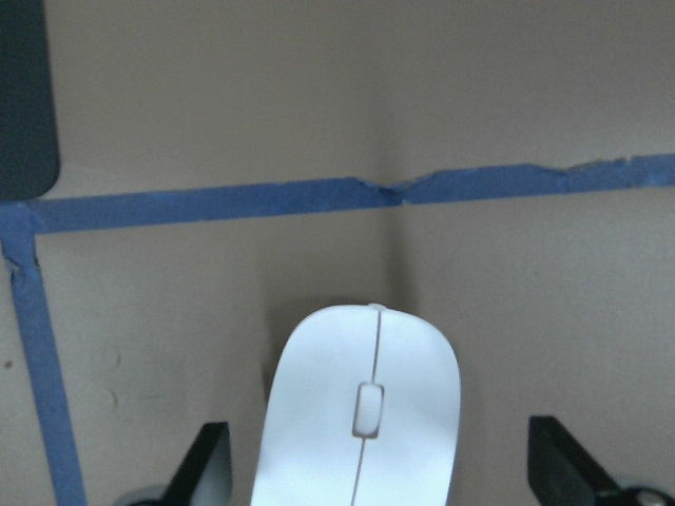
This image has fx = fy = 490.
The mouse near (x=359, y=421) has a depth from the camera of 0.138m.
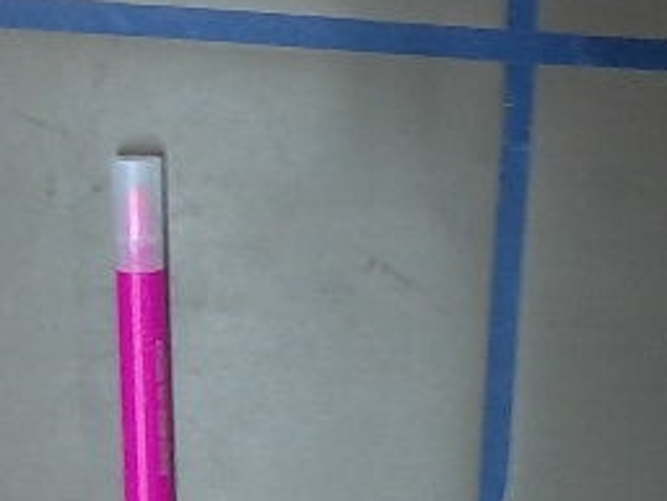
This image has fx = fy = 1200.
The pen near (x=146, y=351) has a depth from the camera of 0.401m.
